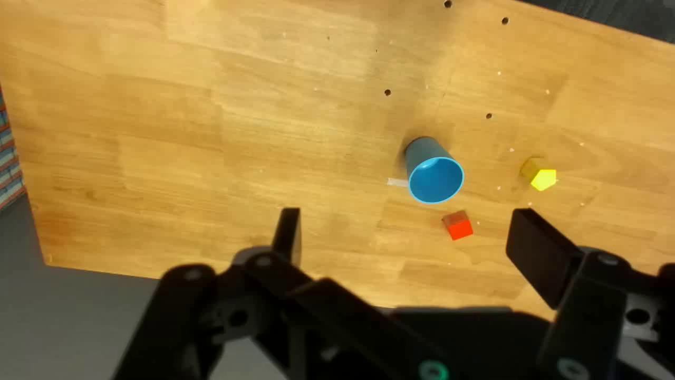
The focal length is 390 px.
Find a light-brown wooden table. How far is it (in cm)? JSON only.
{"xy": [158, 158], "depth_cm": 62.4}
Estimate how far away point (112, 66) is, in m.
0.546
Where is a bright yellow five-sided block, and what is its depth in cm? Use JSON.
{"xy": [539, 173], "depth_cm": 61.1}
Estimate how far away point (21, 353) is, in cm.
89.2
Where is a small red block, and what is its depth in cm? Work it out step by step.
Location: (458, 225)
Endpoints: (453, 212), (462, 238)
Apparent size = √((462 − 453)² + (238 − 212)²) = 28 px
True size ≈ 4.7 cm
Distance from the camera = focal length × true size ÷ apparent size = 390 × 4.7 ÷ 28 = 65.5 cm
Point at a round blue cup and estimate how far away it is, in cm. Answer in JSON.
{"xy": [433, 171], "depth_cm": 62.2}
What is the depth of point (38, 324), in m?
0.943
